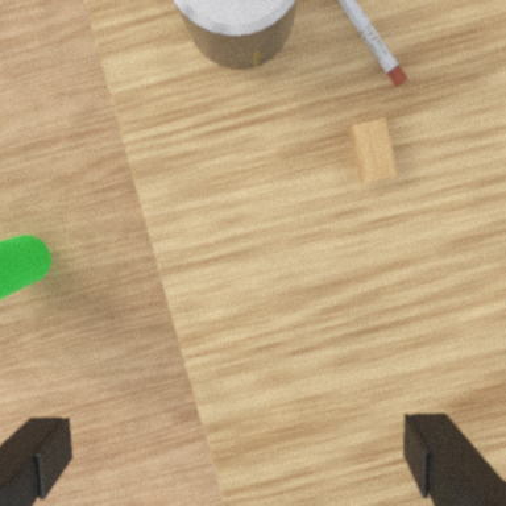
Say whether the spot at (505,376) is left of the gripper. No
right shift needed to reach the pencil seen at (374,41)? Yes
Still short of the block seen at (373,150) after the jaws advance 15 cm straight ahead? Yes
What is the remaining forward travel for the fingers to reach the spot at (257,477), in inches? 11.1
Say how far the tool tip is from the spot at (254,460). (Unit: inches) 12.8
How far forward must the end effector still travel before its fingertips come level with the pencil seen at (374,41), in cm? 27.8
